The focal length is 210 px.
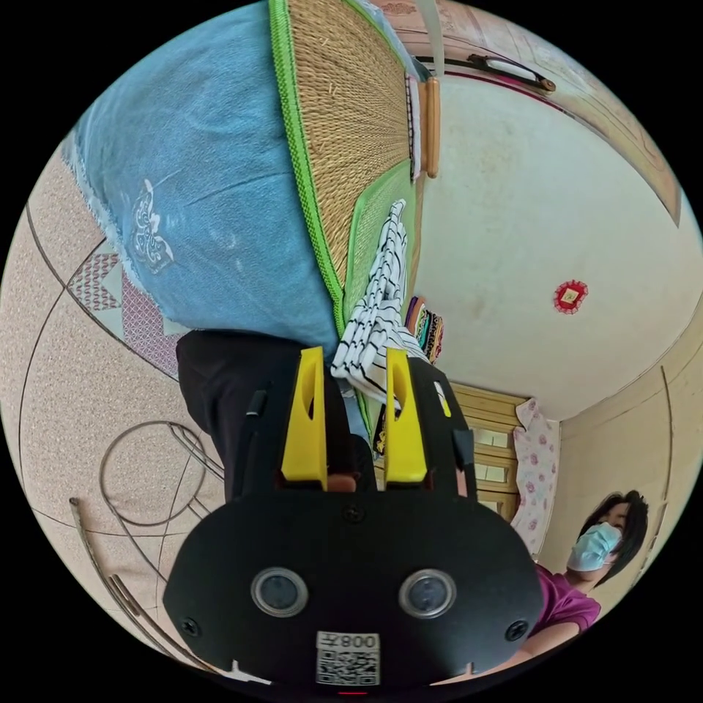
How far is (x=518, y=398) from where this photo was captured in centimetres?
278.7

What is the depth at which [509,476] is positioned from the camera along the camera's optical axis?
2248mm

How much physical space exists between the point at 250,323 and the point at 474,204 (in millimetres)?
1667

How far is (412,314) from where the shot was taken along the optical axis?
1.897m

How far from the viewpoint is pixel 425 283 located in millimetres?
1887

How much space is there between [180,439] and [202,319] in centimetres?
86.5

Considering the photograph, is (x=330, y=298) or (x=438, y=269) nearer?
(x=330, y=298)

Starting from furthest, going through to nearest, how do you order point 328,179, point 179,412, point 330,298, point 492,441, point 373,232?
point 492,441, point 179,412, point 373,232, point 330,298, point 328,179

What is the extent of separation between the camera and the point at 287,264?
19.0 centimetres

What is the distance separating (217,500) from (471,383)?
362.5 cm

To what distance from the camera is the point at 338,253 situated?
22.4 cm

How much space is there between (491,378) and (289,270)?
3434mm

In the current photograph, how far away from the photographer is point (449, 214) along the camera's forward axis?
4.010 ft

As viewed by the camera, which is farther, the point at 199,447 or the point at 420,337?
the point at 420,337

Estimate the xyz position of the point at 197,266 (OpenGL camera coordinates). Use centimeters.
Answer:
(-18.4, 10.7, -18.5)

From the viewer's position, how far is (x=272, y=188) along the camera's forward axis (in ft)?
0.415

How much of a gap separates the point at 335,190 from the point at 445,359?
117.26 inches

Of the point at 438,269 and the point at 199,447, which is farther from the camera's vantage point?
the point at 438,269

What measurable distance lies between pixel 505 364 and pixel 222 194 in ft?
10.457

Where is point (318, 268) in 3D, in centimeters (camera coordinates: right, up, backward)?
(-3.7, 9.6, -20.7)

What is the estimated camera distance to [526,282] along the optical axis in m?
1.365

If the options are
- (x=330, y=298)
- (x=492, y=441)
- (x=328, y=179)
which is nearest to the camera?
(x=328, y=179)

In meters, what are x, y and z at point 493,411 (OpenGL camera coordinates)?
(2.249, -0.859, -2.783)
